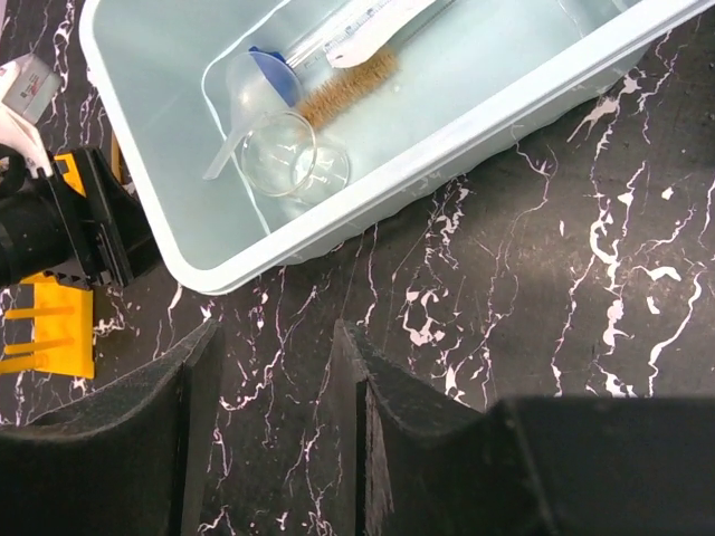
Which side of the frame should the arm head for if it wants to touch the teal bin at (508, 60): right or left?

Right.

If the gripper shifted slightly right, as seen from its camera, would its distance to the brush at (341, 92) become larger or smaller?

Smaller.

